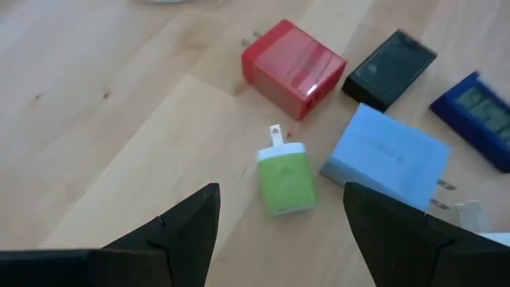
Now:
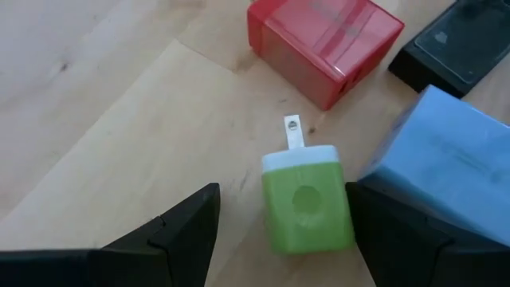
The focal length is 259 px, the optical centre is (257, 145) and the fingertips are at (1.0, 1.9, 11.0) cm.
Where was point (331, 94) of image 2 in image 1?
[301, 109]
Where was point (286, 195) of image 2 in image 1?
[273, 174]
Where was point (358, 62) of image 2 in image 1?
[316, 87]
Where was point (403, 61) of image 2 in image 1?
[350, 85]
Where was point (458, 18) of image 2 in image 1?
[384, 55]
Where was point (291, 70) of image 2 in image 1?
[273, 94]
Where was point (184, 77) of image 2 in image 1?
[196, 101]
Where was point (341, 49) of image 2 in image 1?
[305, 80]
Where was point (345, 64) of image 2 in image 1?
[308, 89]
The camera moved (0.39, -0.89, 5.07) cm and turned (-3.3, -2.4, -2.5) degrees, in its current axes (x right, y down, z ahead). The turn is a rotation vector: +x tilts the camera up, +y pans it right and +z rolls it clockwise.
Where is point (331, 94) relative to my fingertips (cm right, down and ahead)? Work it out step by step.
Same point in image 1: (301, 109)
Lens distortion: small
Corrected for the turn = (301, 109) rotated by (3.3, 2.4, 2.5) degrees = (315, 96)
Parallax in x = 315 − 331 = -16 px
Pixels from centre = 315 − 257 = 58 px
Depth = (focal length × move right − pixels from centre × move ahead) / parallax = (259 × 0.39 − 58 × 5.07) / (-16) = (101.01 − 294.06) / (-16) = -193.05 / (-16) = 12.1 cm
Right of the camera = (x − centre x) × depth / focal length = (331 − 257) × 12.1 / 259 = 3.5 cm
Down from the camera = (y − centre y) × depth / focal length = (94 − 145) × 12.1 / 259 = -2.4 cm
From the fingertips = (right, down, depth) − fingertips = (3.5, -2.4, 12.1) − (1.0, 1.9, 11.0) = (2.5, -4.3, 1.1) cm
Would closing now pinch that exact spot? no
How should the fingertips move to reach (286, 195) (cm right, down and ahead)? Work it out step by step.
Same point in image 1: (273, 174)
Lens distortion: small
Corrected for the turn = (273, 174) rotated by (3.3, 2.4, 2.5) degrees = (283, 160)
Parallax in y = 160 − 195 = -35 px
Pixels from centre = 160 − 145 = 15 px
Depth = (focal length × move down − pixels from centre × move ahead) / parallax = (259 × (-0.89) − 15 × 5.07) / (-35) = (-230.51 − 76.05) / (-35) = -306.56 / (-35) = 8.8 cm
Right of the camera = (x − centre x) × depth / focal length = (286 − 257) × 8.8 / 259 = 1.0 cm
Down from the camera = (y − centre y) × depth / focal length = (195 − 145) × 8.8 / 259 = 1.7 cm
From the fingertips = (right, down, depth) − fingertips = (1.0, 1.7, 8.8) − (1.0, 1.9, 11.0) = (0.0, -0.2, -2.2) cm
Would closing now pinch that exact spot? yes
